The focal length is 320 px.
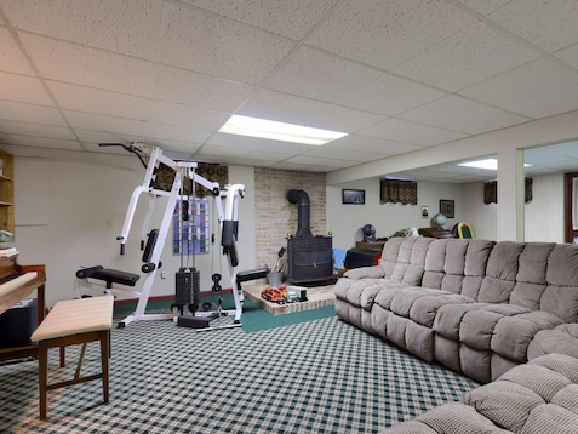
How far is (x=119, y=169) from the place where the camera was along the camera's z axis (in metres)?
4.96

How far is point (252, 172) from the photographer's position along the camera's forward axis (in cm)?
575

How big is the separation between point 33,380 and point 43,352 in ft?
2.82

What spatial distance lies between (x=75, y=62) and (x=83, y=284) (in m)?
2.91

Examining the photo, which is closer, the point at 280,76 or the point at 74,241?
the point at 280,76

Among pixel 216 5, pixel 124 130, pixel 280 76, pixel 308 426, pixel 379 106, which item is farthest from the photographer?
pixel 124 130

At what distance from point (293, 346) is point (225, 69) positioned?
2419mm

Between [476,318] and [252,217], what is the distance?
418 centimetres

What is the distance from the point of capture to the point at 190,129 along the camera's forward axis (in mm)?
3460

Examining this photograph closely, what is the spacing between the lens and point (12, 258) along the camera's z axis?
300 cm

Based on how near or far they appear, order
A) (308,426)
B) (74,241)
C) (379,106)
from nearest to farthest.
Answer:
(308,426) → (379,106) → (74,241)

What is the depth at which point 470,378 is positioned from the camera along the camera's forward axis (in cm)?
221

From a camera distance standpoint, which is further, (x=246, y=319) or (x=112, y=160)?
(x=112, y=160)

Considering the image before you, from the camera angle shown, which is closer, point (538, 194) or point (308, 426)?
point (308, 426)

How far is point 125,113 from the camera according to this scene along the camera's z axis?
301 cm

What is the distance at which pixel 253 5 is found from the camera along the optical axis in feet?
4.83

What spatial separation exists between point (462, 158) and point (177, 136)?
3.35 metres

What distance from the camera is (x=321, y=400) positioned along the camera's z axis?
6.85ft

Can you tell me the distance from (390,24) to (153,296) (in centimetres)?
485

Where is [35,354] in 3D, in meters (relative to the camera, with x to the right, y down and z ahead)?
(-2.22, 1.23, 3.10)

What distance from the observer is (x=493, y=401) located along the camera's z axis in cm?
120

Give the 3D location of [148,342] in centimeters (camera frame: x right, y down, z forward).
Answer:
(-137, 126, 334)

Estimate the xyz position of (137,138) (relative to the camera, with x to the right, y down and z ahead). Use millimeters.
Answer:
(-1718, -903, 3955)
